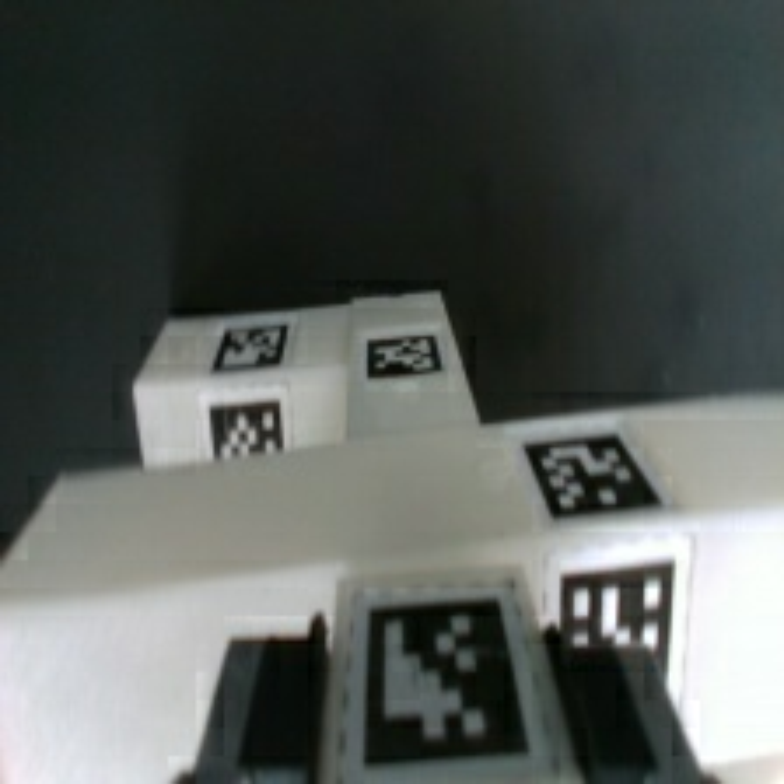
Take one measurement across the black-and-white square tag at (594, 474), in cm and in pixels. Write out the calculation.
Actual size: about 2.0 cm
Edges: (540, 481), (641, 469)
Size in the image = sqrt((641 - 540)^2 + (481 - 469)^2) = 102 px
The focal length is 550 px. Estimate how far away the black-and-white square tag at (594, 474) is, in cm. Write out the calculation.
Depth = focal length * actual size / size in the image = 550 * 2.0 / 102 = 10.8 cm
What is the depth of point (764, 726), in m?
0.108
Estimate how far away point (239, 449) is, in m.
0.164
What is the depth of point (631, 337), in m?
0.194
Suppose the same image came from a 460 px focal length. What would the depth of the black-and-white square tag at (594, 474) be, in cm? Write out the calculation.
Depth = focal length * actual size / size in the image = 460 * 2.0 / 102 = 9.0 cm
